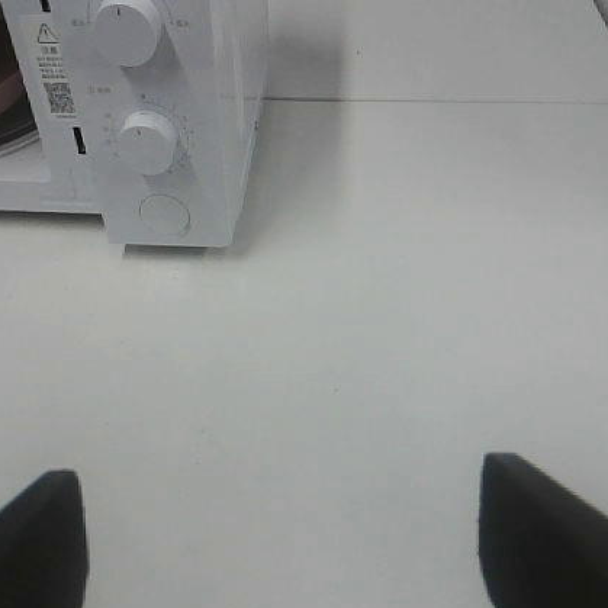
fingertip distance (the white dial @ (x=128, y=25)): 35cm.
